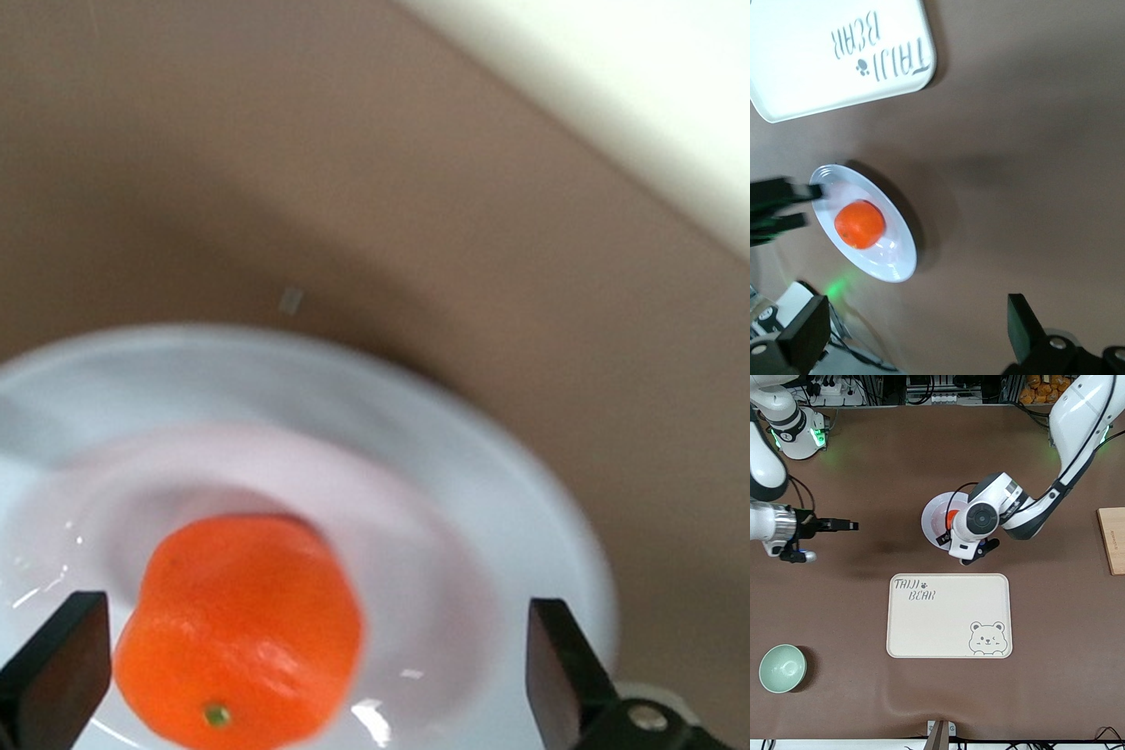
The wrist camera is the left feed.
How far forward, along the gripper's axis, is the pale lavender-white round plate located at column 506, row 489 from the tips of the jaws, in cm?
3.6 centimetres from the fingertips.
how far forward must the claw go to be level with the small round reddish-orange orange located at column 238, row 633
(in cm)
That'd be 2.6 centimetres.
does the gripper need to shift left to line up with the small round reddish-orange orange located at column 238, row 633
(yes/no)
Yes
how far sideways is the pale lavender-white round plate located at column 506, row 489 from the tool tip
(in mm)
Looks like 50 millimetres right.
